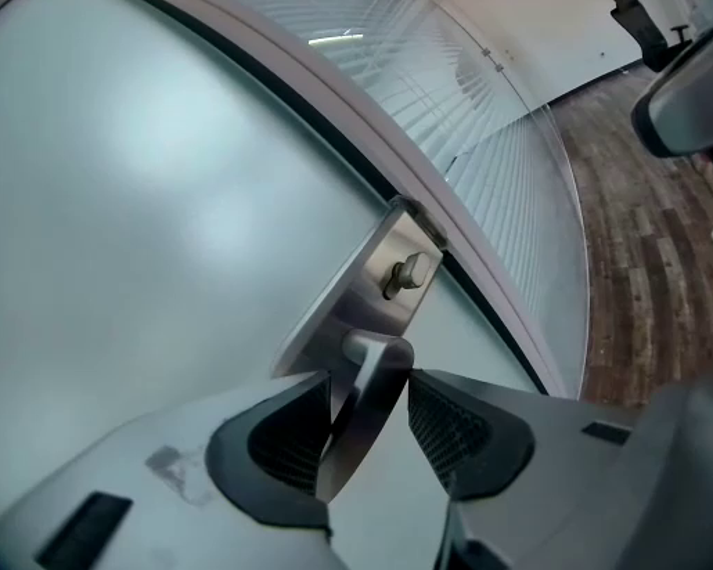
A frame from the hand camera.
| camera range to the spot at pixel (486, 336) | 23.4 centimetres |
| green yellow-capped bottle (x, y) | not visible |
| door handle position in the image | (367, 408) |
| camera depth of the spot at pixel (324, 157) | 15.2 centimetres |
